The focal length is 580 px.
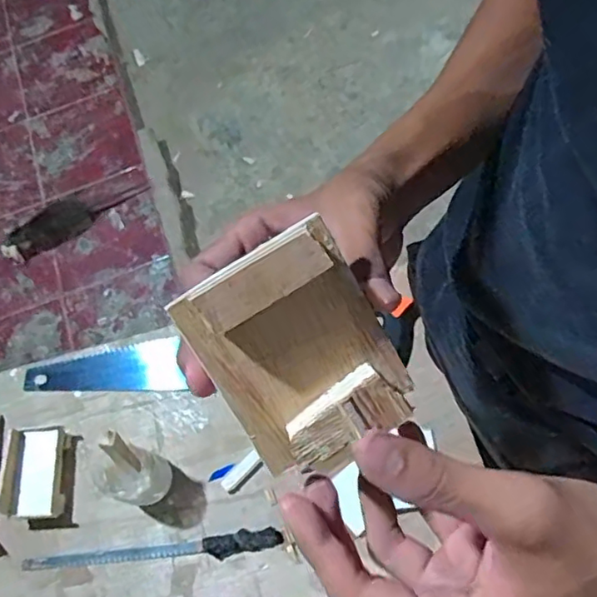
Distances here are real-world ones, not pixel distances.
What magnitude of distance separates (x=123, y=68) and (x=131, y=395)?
134.5cm

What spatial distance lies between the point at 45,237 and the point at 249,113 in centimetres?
71.3

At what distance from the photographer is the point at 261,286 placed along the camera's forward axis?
22.2 cm

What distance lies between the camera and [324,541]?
9.71 inches

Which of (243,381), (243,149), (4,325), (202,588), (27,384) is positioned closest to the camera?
(243,381)

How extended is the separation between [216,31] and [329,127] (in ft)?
1.725

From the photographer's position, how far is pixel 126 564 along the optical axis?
0.700 meters

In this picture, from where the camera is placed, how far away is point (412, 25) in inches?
70.43

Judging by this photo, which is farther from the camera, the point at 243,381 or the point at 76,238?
the point at 76,238

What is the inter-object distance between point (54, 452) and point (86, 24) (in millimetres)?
1556

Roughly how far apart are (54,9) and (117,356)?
1.510 metres

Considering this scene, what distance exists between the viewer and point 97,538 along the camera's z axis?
71.1 centimetres

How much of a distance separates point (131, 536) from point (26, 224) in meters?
1.040

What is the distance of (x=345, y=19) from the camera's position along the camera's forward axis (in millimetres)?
1821

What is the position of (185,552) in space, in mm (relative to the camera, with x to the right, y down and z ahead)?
(-135, 300, 697)

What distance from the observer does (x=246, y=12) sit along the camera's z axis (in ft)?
6.136

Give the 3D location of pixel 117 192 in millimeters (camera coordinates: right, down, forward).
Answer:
(-488, -286, 1538)

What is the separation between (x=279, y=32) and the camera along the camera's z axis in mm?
1826

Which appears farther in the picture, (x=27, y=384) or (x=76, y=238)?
(x=76, y=238)

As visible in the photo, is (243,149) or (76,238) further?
(243,149)

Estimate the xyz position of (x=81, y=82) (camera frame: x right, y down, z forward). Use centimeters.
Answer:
(-65.2, -64.9, 169.1)

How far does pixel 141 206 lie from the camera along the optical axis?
4.973ft

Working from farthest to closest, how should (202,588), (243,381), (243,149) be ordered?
(243,149), (202,588), (243,381)
